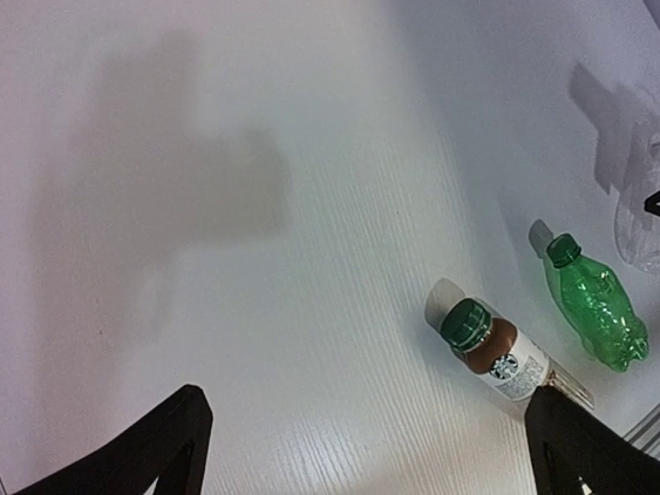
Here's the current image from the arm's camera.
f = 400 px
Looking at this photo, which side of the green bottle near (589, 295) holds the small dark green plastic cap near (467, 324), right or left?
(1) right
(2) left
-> (2) left
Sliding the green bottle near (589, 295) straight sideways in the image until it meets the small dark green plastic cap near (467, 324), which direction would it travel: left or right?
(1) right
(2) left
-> (2) left
